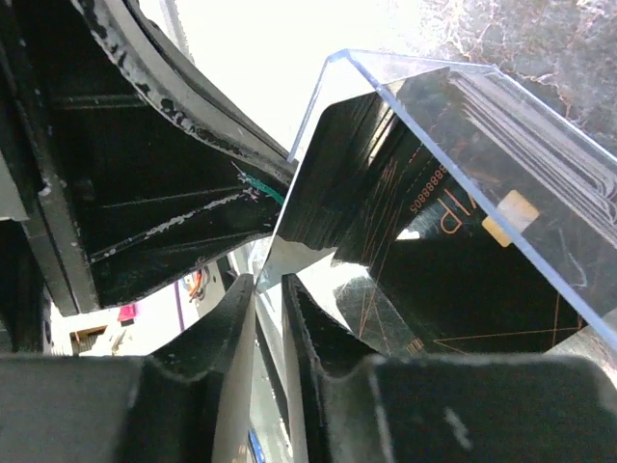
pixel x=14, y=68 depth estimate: 2.2in
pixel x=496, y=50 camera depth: 5.4in
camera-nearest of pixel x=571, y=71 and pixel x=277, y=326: pixel x=571, y=71
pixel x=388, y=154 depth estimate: 5.1in
